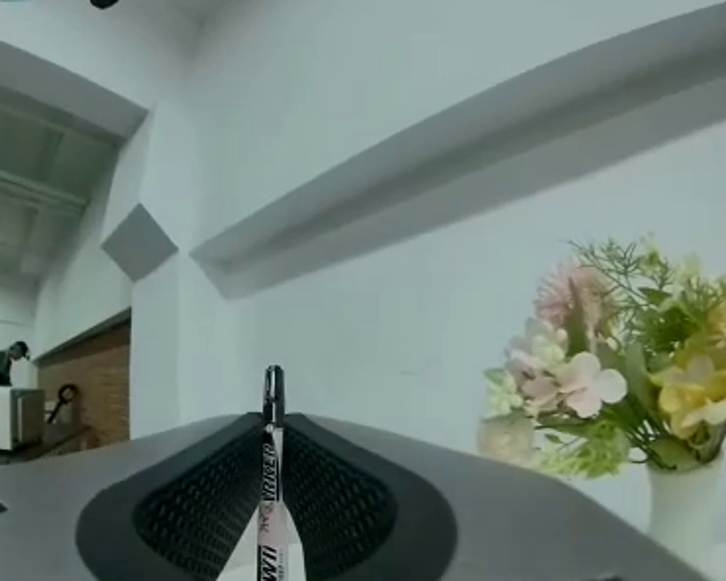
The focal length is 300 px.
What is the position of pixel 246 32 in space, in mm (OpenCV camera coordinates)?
(-405, -1042, 876)

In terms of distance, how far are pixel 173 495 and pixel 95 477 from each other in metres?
0.020

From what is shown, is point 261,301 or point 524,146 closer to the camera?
point 524,146

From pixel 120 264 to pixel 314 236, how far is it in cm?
76.7

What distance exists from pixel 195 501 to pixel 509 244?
1.993 feet

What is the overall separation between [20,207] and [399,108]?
3.562 meters

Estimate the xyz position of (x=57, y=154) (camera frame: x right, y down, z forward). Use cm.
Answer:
(-242.4, -112.9, 143.9)

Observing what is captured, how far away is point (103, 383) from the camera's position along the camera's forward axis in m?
1.293

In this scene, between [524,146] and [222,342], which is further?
[222,342]

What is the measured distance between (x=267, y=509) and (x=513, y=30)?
73.9 cm

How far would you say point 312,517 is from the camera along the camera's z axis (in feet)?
0.282

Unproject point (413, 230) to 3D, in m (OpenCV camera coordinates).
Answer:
(0.110, -0.127, 0.647)

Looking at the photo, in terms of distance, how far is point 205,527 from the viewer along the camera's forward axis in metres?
0.064

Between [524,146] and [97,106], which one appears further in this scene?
[97,106]

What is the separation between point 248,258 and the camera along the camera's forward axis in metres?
0.867

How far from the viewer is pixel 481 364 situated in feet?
1.817

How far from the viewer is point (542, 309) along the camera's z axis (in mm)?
206

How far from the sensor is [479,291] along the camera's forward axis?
0.573m

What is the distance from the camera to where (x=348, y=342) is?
677 mm

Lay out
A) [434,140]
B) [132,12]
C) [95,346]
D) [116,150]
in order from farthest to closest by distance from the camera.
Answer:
[116,150], [95,346], [132,12], [434,140]

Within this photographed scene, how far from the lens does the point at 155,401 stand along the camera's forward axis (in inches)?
27.67

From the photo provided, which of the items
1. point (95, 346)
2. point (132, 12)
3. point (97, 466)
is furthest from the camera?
point (95, 346)

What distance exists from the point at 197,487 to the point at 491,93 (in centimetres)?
62.7
